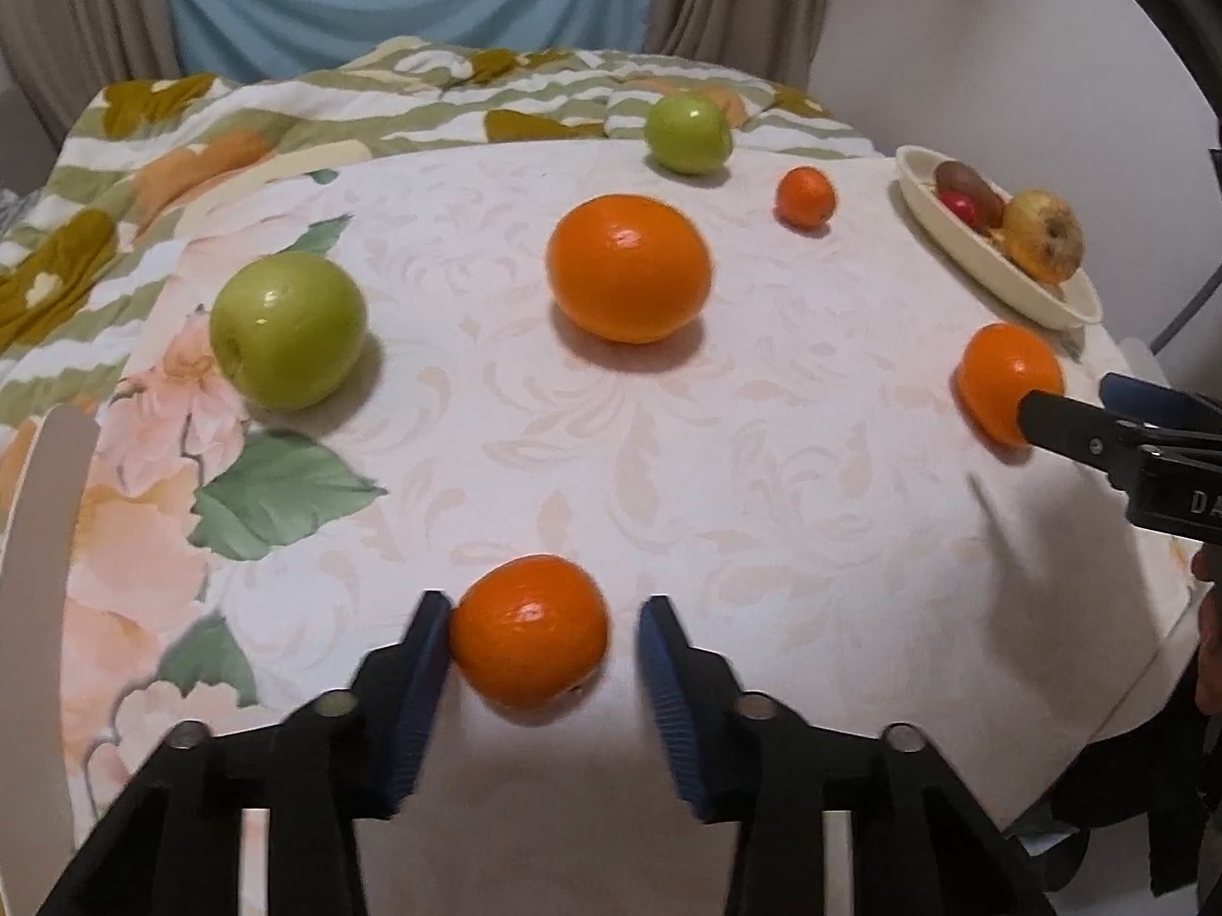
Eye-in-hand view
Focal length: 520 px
The width across the small orange at (x=530, y=626) works out to 3.5 cm.
Of the green fruit at (x=290, y=321) and the small orange at (x=530, y=626), the camera is closer to the small orange.
The actual distance between the small orange at (x=530, y=626) and the green fruit at (x=290, y=321) is close to 11.2 cm.
